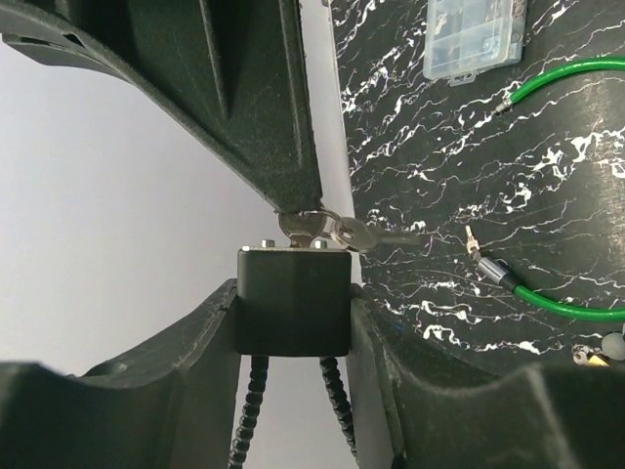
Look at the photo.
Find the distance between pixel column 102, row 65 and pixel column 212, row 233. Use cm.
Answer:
~63.1 centimetres.
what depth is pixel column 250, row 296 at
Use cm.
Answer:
~12.0 centimetres.
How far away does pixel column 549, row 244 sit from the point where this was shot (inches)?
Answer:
~19.9 inches.
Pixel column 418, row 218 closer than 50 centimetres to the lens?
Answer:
No.
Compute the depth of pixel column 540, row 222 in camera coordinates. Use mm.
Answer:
~515 millimetres.
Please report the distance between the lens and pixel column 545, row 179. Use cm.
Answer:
~50.8 centimetres.
